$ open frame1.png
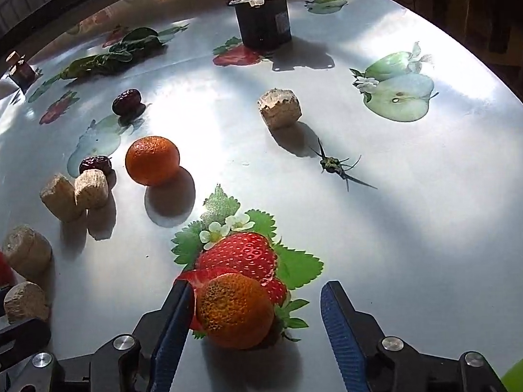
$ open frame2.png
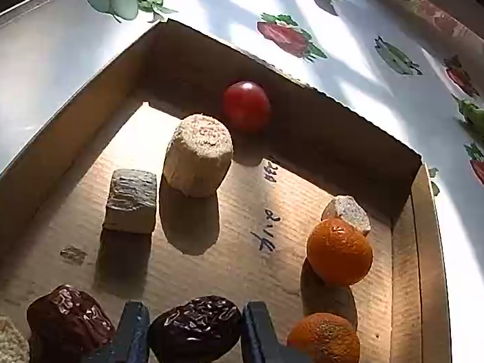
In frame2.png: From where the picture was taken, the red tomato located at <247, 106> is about 9.7 in away.
